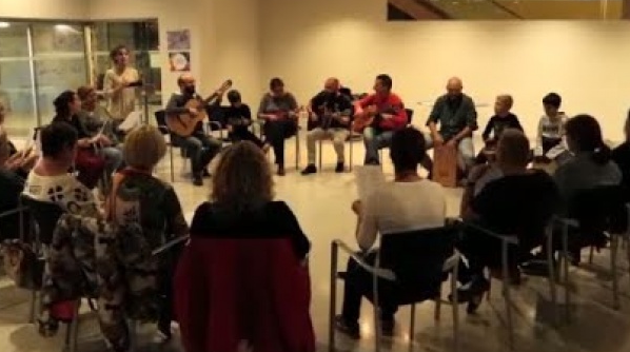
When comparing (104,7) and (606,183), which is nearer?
(606,183)

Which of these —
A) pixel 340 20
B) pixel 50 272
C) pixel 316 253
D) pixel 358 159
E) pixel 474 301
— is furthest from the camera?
pixel 340 20

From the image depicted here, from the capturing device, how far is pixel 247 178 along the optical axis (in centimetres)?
266

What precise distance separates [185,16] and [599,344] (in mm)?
7958

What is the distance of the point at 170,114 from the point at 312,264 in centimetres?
336

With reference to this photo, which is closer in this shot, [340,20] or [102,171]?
[102,171]

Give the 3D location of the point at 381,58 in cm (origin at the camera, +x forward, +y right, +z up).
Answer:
(1132, 110, 193)

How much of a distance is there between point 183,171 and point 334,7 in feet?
15.6

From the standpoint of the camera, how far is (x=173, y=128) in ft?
23.8

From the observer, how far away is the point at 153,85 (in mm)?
10495

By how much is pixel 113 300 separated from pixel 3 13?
6.82m

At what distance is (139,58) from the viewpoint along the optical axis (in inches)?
414

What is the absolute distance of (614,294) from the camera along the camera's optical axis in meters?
3.79

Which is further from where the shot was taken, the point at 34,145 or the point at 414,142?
the point at 34,145

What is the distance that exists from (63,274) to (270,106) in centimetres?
489

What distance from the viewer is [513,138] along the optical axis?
3295 mm

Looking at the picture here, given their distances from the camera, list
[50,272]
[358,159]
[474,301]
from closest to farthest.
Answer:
[50,272] → [474,301] → [358,159]

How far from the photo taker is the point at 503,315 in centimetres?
367

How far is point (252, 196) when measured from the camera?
2652 mm

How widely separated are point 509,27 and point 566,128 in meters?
7.43

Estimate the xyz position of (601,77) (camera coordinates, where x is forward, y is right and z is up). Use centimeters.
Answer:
(1057, 439, 151)

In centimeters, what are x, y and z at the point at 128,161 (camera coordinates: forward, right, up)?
(312, -85, 6)

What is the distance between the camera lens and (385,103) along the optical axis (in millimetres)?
7236
